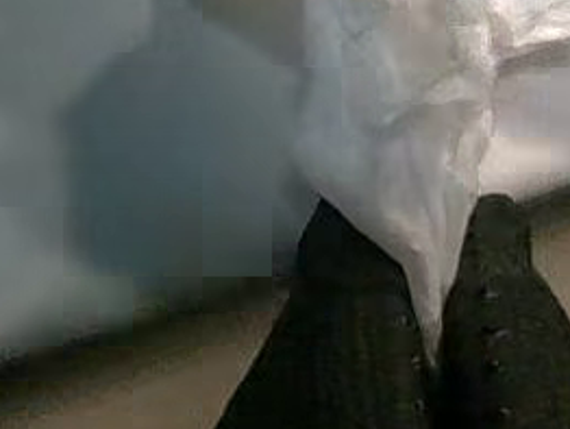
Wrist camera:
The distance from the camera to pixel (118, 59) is eleven centimetres.
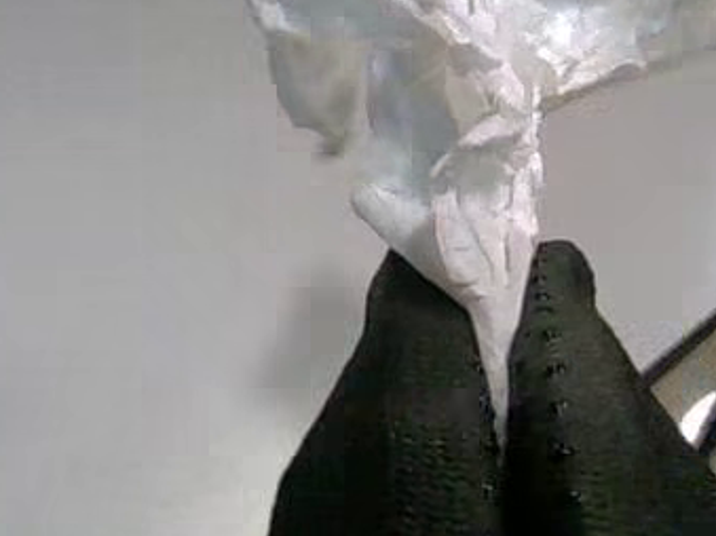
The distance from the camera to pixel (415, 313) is seven centimetres.
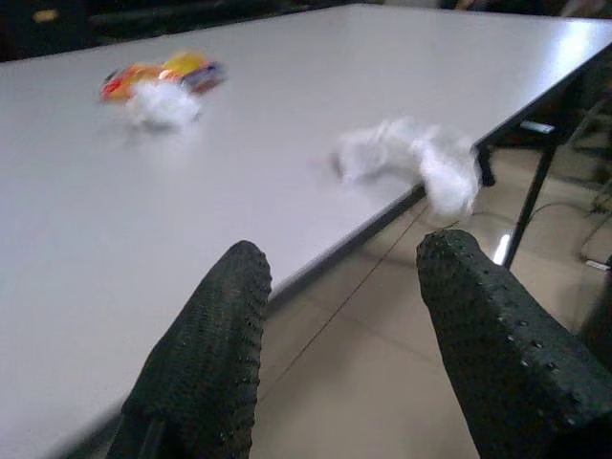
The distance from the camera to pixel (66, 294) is twenty-one centimetres.
